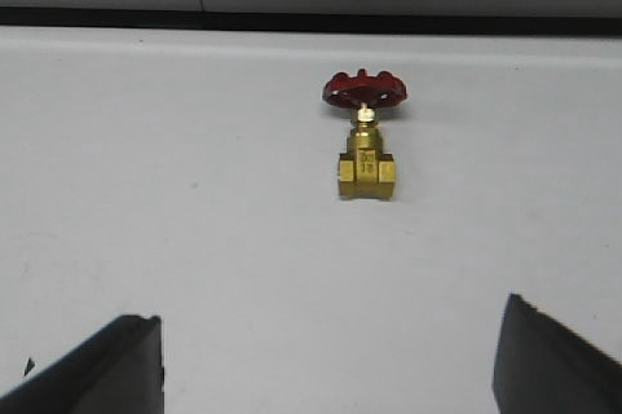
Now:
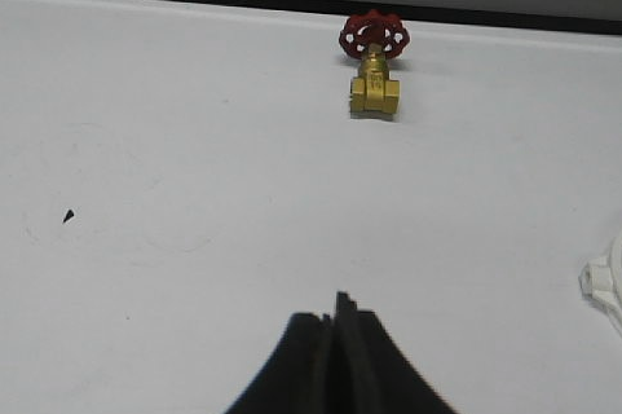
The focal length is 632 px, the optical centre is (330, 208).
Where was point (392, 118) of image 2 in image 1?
[388, 199]
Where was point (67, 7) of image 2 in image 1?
[1, 51]
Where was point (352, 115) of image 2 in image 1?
[341, 197]
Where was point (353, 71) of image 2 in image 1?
[343, 126]
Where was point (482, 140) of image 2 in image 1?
[492, 221]
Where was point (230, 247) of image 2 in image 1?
[207, 398]
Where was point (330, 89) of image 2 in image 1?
[315, 157]
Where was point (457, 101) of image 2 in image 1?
[464, 164]
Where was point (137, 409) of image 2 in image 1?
out of view
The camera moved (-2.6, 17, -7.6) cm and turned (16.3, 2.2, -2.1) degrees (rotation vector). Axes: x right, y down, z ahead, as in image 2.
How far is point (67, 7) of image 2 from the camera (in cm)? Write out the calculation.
Match in image 1: (1, 51)
Lens distortion: small
With the camera's turn undone = (1, 51) rotated by (-16.3, -2.2, 2.1) degrees = (-17, 220)
Disparity in y = 220 − 7 = 213 px
Pixels from centre = 220 − 208 = 12 px
Depth = (focal length × move down − pixels from centre × move ahead) ÷ disparity = (632 × 17 − 12 × (-7.6)) ÷ 213 = (10744 − (-91.2)) ÷ 213 = 10835.2 ÷ 213 = 50.9 cm
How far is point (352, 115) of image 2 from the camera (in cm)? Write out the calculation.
Match in image 1: (341, 197)
Lens distortion: small
With the camera's turn undone = (341, 197) rotated by (-16.3, -2.2, 2.1) degrees = (314, 381)
Disparity in y = 381 − 115 = 266 px
Pixels from centre = 381 − 208 = 173 px
Depth = (focal length × move down − pixels from centre × move ahead) ÷ disparity = (632 × 17 − 173 × (-7.6)) ÷ 266 = (10744 − (-1314.8)) ÷ 266 = 12058.8 ÷ 266 = 45.3 cm
